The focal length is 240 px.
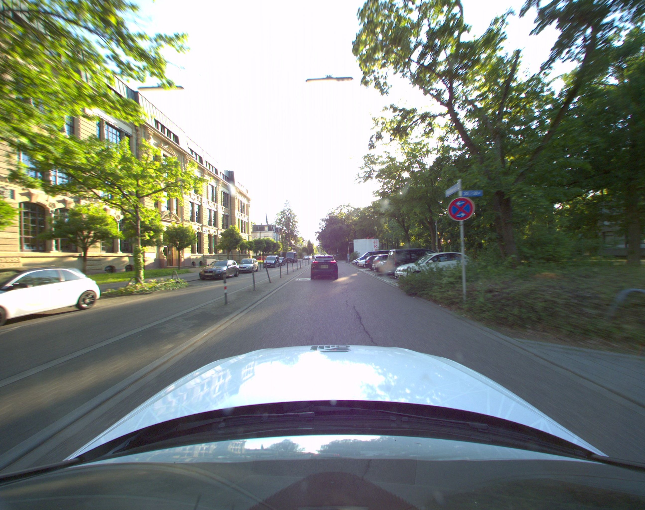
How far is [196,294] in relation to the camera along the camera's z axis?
10564 millimetres

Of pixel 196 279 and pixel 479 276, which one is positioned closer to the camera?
pixel 479 276

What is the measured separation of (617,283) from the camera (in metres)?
4.58

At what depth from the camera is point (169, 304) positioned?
844 centimetres

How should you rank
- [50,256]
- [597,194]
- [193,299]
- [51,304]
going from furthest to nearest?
[50,256], [597,194], [193,299], [51,304]

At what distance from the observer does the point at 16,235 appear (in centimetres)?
1611

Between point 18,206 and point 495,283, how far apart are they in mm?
19722

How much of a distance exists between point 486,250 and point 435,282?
17.9 ft

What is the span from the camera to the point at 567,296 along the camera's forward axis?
465cm

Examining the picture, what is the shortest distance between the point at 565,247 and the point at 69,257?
3095 cm

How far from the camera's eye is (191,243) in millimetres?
24965

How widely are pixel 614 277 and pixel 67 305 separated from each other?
46.1 feet

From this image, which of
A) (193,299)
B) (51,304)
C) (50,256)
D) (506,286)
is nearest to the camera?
(506,286)

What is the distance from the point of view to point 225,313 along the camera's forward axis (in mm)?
6395

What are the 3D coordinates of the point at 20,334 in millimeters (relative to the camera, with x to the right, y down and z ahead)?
(-6877, 1789, 5409)

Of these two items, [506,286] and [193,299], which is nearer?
[506,286]

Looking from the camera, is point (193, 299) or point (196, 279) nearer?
point (193, 299)

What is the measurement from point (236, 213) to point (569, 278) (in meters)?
54.1

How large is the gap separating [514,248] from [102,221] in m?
22.8

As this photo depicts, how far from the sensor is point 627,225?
12570mm

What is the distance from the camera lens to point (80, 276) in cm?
790

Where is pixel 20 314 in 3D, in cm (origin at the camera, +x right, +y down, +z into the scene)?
(-792, 154, 623)

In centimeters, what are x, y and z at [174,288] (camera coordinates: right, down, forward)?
(-804, 182, 1268)
